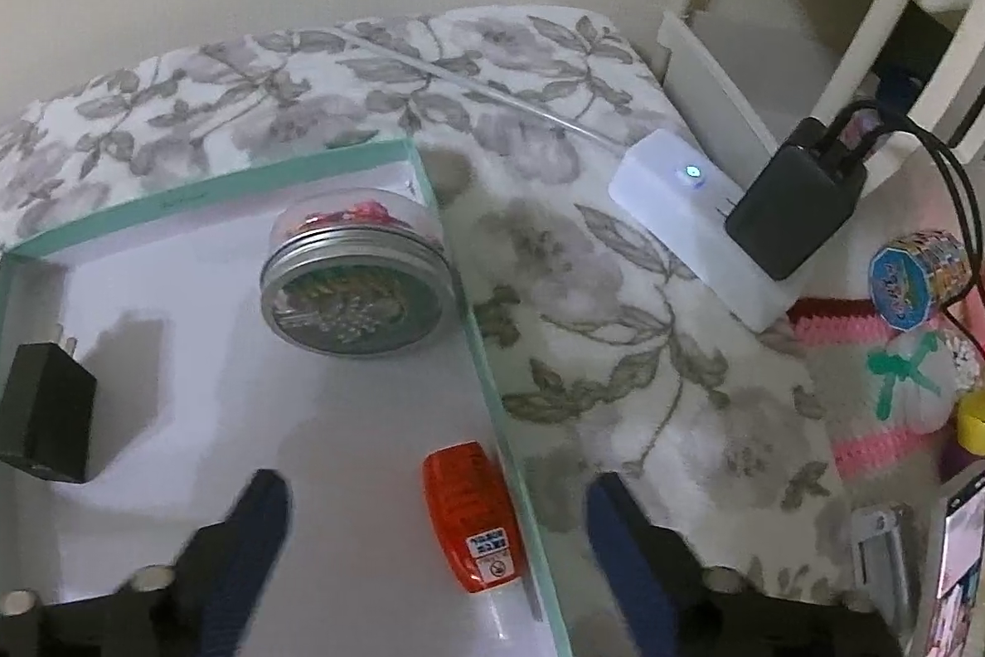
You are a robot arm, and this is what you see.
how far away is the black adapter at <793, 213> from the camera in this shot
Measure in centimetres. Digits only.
17.3
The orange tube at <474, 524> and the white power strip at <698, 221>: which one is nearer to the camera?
orange tube
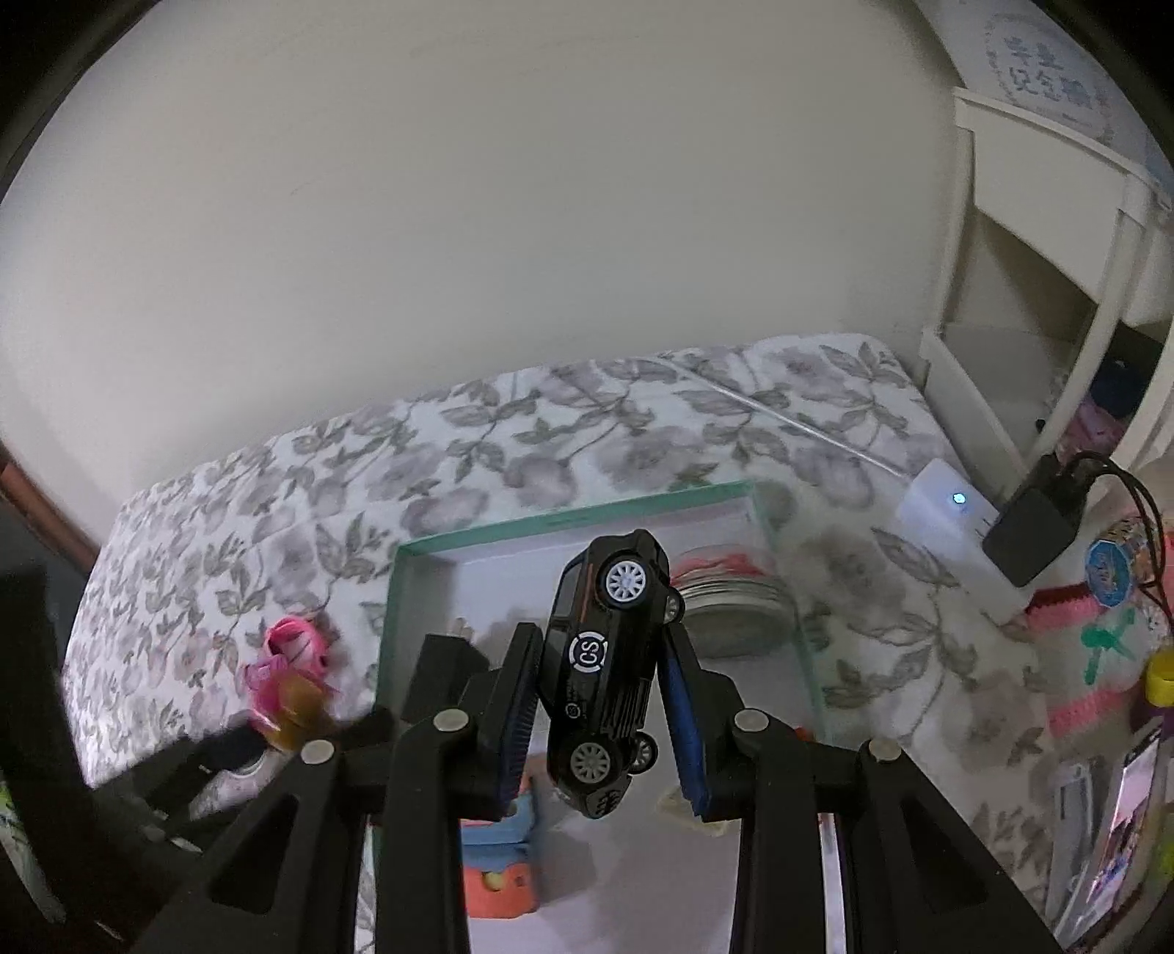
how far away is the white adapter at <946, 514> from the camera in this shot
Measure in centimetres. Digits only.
21.7
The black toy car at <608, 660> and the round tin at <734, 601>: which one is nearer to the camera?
black toy car
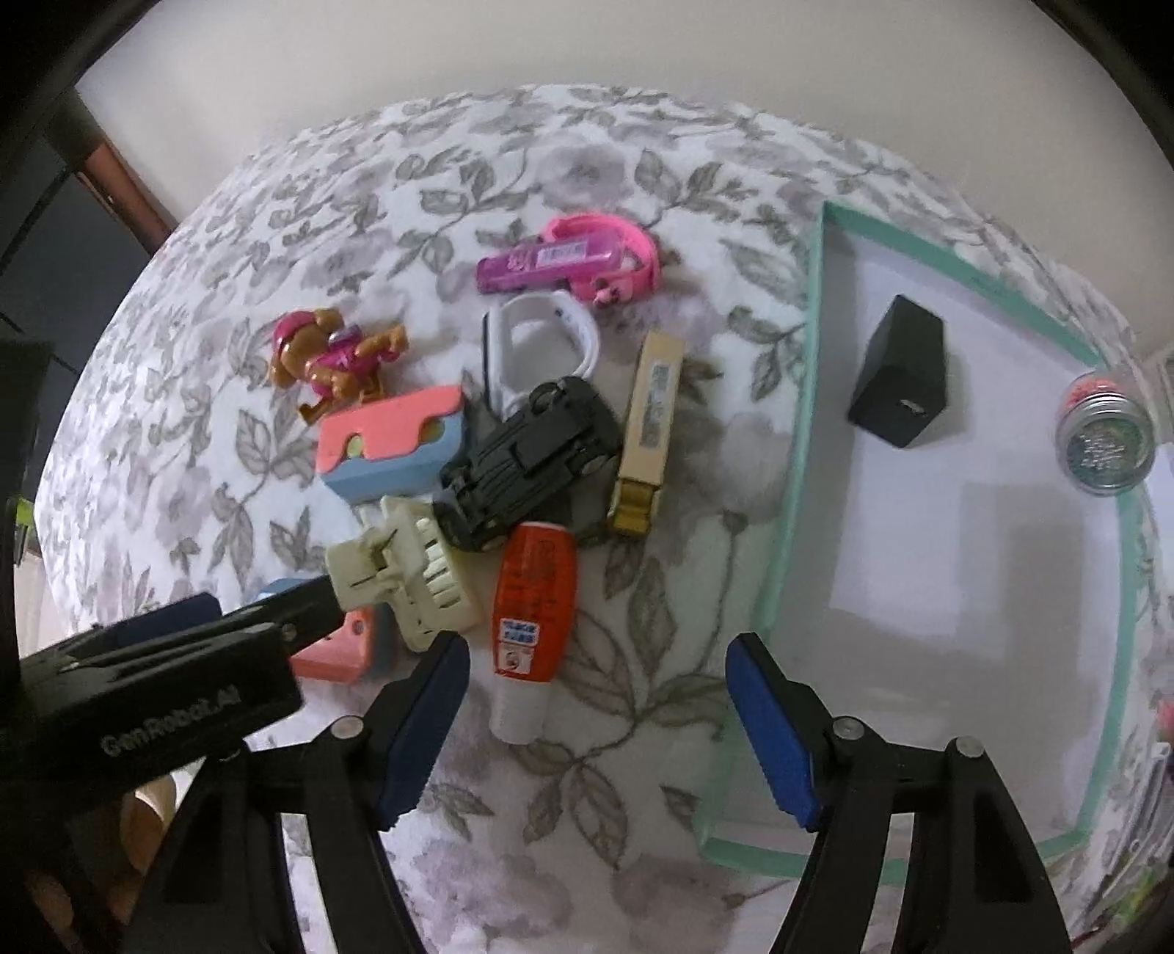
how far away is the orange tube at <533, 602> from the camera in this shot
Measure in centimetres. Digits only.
14.3
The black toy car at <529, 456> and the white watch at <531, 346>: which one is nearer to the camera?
black toy car
